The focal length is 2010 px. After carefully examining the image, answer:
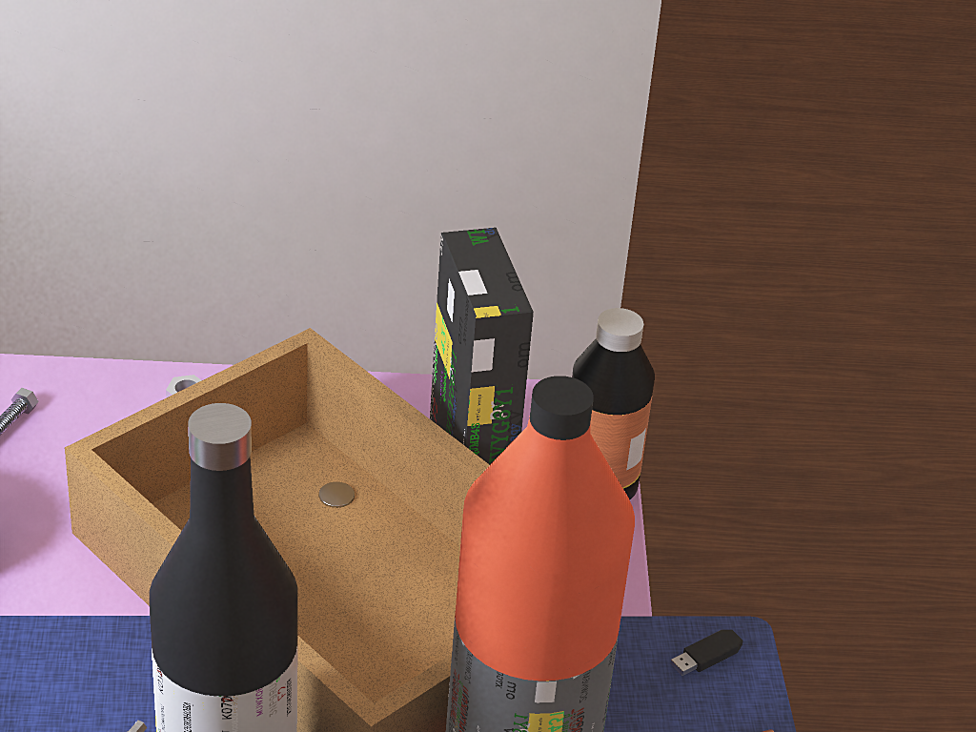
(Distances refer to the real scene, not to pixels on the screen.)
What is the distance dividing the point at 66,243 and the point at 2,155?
0.304 ft

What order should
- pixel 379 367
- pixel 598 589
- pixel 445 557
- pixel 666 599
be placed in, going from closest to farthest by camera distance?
pixel 598 589, pixel 445 557, pixel 379 367, pixel 666 599

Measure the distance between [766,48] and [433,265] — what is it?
1.888 meters

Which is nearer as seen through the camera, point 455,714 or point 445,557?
point 455,714

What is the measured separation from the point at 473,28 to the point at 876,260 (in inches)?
60.83

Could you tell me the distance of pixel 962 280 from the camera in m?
2.912

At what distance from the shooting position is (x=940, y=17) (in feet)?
11.573

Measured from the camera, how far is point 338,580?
1302mm

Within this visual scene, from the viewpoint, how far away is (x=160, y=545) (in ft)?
4.029

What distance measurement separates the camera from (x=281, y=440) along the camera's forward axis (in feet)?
4.609

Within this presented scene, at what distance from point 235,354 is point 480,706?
694mm

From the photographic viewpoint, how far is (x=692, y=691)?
4.106ft

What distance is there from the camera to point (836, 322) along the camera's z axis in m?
2.813

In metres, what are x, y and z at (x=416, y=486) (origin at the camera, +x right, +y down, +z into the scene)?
(-0.047, 0.081, 1.345)

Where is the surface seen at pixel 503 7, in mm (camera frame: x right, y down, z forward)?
(12, -267, 1497)

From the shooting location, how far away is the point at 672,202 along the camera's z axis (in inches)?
118.92

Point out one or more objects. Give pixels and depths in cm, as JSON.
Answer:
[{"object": "bottle", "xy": [223, 599], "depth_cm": 99.7}, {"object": "coin", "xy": [336, 495], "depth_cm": 136.2}]

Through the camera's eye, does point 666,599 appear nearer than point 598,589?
No
